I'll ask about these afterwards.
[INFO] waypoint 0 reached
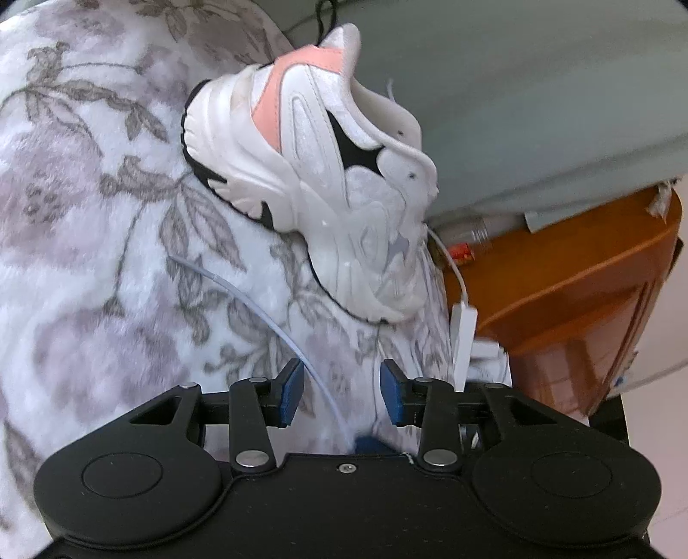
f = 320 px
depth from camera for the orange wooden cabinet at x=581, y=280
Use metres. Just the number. 0.444
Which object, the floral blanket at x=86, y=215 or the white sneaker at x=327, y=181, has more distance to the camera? white sneaker
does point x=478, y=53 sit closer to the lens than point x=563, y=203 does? Yes
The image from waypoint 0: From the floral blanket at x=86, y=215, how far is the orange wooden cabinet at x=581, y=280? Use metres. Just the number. 0.615
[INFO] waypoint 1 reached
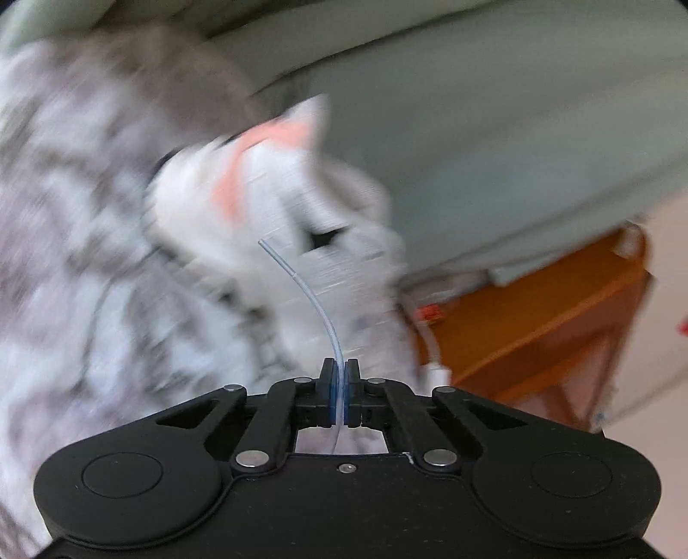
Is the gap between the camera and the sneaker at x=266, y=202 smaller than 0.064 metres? No
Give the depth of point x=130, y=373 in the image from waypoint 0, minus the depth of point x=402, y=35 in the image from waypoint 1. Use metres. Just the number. -0.198
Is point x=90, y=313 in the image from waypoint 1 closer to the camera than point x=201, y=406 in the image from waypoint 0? No
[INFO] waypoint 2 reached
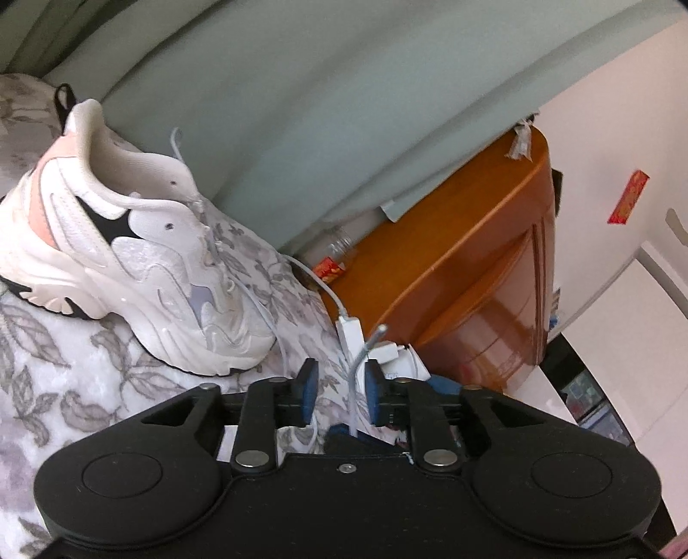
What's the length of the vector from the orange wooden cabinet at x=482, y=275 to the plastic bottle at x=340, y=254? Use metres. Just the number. 0.281
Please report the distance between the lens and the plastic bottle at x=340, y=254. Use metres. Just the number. 0.568
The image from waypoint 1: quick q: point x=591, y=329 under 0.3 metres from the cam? No
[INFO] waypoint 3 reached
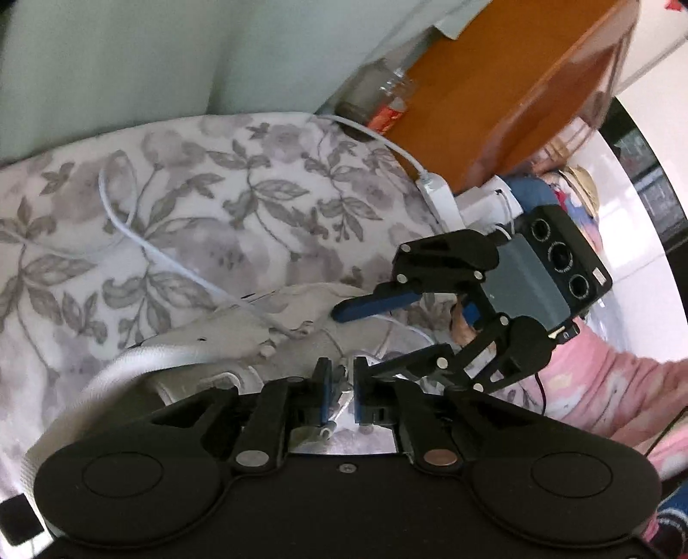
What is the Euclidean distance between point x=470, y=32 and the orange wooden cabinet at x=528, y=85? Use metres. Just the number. 0.107
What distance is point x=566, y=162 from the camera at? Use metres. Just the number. 1.090
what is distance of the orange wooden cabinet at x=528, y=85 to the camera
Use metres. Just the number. 0.292
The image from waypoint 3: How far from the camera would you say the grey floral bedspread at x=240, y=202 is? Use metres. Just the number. 0.262
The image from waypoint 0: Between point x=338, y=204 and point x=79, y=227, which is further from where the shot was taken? point x=338, y=204
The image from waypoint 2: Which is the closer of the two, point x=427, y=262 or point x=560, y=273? point x=427, y=262
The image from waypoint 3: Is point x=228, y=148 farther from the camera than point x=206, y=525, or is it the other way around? point x=228, y=148
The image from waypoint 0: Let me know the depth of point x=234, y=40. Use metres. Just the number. 0.228
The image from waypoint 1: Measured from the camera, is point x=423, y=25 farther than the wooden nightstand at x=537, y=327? No
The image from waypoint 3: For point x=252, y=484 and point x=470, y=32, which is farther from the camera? point x=470, y=32
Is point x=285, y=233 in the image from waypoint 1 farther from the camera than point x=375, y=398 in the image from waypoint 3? Yes
